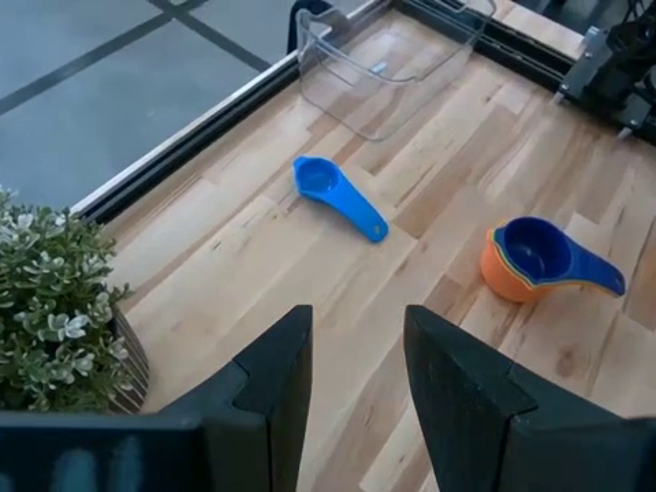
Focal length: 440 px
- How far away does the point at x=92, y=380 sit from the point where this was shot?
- Somewhere near 251 mm.
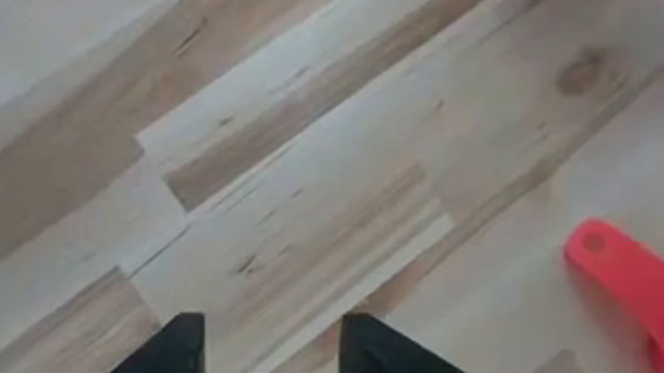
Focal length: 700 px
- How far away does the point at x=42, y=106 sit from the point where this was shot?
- Somewhere near 302 mm.
